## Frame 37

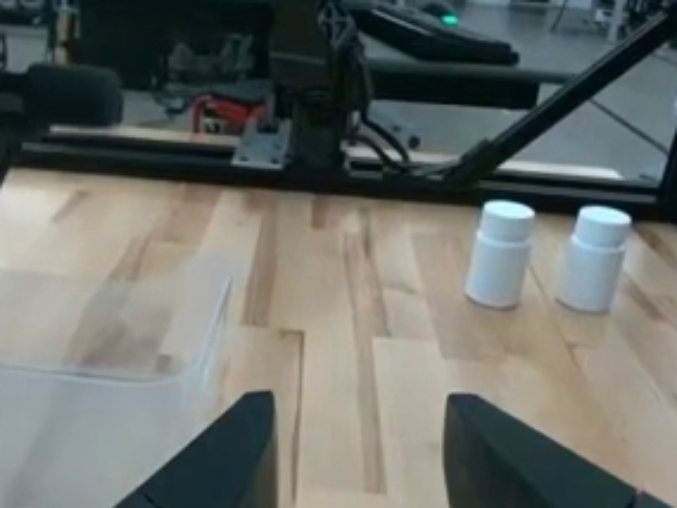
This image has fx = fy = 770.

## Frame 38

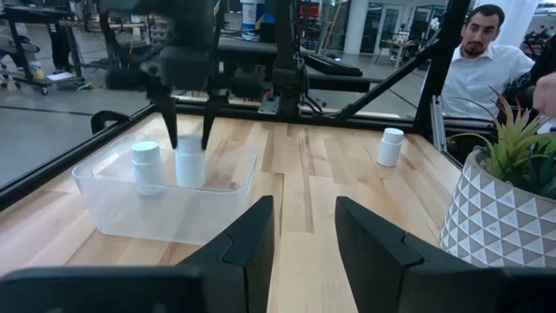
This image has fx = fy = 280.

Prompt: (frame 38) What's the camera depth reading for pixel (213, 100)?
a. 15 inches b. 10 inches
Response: a.

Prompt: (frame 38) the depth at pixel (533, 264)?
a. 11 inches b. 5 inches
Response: a.

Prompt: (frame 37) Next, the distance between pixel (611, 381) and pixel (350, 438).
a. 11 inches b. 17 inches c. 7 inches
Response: c.

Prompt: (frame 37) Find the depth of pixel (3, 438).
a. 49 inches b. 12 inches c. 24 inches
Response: b.

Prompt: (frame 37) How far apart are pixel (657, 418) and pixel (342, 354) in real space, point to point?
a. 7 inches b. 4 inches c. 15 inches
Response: a.

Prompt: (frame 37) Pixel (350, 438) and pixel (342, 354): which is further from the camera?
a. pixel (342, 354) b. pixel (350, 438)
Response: a.

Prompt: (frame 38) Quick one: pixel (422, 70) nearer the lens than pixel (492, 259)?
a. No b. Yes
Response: a.

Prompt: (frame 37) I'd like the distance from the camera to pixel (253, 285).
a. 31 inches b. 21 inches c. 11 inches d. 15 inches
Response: b.

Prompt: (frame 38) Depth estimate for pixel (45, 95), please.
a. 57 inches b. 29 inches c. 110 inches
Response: c.

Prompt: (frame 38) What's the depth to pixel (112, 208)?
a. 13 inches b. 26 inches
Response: a.

